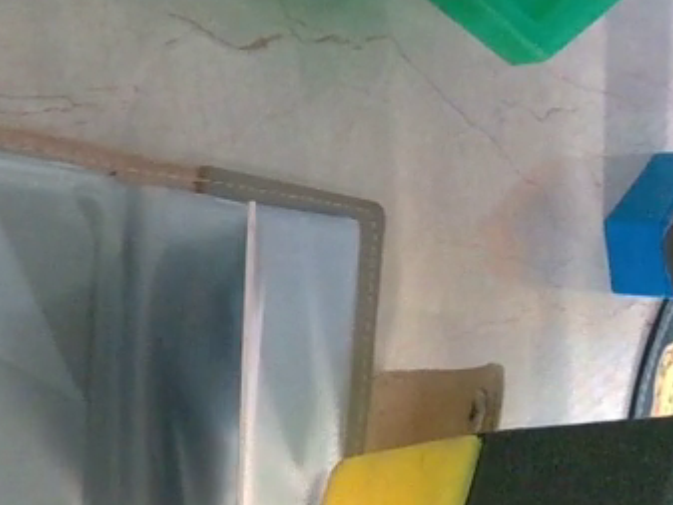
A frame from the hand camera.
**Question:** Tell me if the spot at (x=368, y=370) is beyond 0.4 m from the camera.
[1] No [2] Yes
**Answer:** 1

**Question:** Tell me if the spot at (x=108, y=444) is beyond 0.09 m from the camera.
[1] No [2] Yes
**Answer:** 2

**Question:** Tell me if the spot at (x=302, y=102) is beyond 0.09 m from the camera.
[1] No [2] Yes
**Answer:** 2

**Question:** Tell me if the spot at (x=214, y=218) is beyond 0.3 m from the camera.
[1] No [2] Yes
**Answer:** 1

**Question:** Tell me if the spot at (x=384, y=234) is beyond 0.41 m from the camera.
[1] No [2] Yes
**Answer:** 1

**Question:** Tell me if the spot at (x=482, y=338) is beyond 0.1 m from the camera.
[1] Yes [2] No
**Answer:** 1

